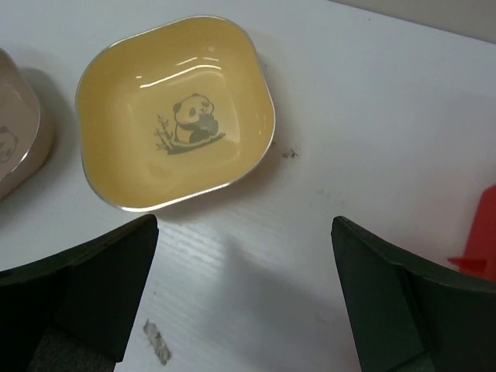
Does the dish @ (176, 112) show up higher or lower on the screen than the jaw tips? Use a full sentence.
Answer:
The dish @ (176, 112) is higher in the shot.
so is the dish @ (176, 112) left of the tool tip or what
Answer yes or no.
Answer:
yes
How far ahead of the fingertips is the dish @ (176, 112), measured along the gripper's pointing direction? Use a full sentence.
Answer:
In the gripper's forward direction, the gap from the tips to the dish @ (176, 112) measures 128 mm.
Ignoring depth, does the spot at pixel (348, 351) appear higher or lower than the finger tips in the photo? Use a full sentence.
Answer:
The spot at pixel (348, 351) is lower in the photo.
